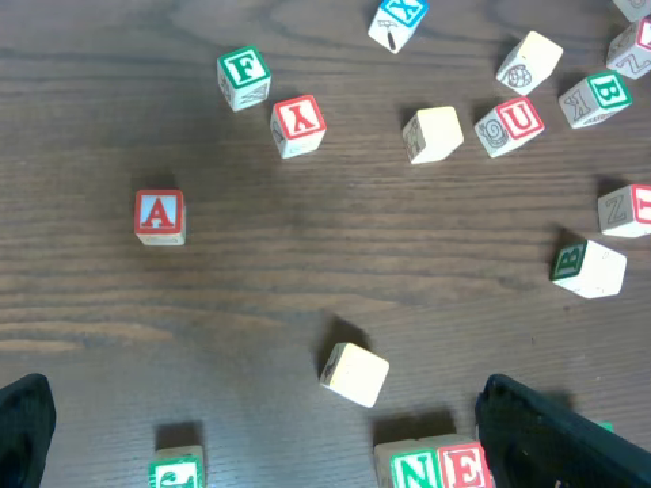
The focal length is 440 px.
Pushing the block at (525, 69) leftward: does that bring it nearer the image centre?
yes
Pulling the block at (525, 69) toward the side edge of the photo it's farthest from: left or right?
left
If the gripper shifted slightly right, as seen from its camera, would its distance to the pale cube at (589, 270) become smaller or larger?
smaller
